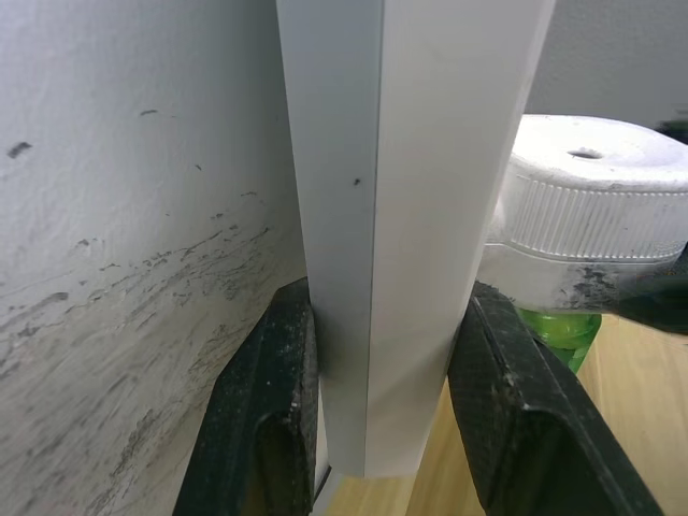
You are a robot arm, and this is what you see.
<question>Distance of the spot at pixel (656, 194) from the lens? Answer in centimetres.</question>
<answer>8.0 centimetres</answer>
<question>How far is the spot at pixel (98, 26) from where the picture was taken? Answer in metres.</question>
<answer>0.061 metres</answer>
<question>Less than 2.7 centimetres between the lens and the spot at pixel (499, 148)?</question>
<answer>no</answer>
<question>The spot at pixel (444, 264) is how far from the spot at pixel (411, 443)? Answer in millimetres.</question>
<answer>59 millimetres</answer>
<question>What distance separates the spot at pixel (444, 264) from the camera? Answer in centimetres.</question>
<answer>6.5 centimetres</answer>
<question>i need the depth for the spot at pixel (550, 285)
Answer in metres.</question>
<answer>0.095 metres</answer>
